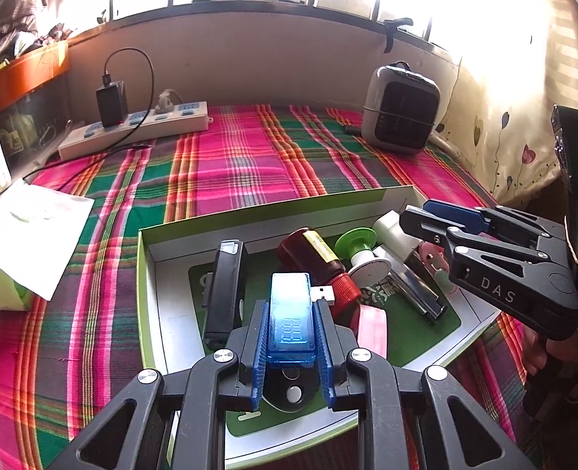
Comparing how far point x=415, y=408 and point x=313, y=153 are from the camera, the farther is point x=313, y=153.
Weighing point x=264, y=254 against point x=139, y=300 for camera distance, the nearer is point x=139, y=300.
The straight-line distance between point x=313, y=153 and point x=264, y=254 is 7.0 inches.
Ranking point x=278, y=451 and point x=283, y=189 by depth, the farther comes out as point x=283, y=189.
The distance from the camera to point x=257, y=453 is 3.6 inches.
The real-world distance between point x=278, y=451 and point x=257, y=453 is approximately 1.1 inches.
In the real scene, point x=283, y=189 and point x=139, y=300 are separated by 6.9 inches, point to point.
